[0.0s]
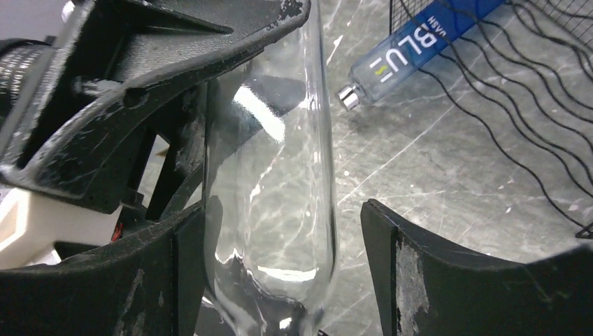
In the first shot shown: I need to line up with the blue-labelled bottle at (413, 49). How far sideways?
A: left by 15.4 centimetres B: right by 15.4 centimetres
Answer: B
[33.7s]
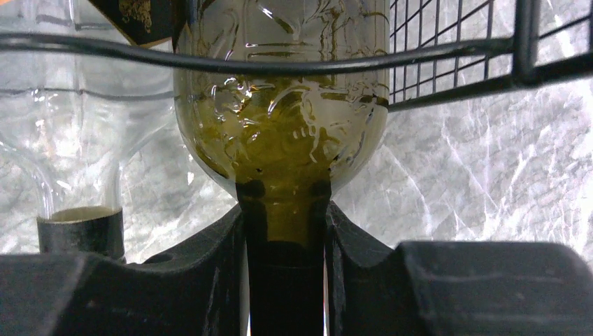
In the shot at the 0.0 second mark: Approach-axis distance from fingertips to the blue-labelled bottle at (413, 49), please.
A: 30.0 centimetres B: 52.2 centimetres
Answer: A
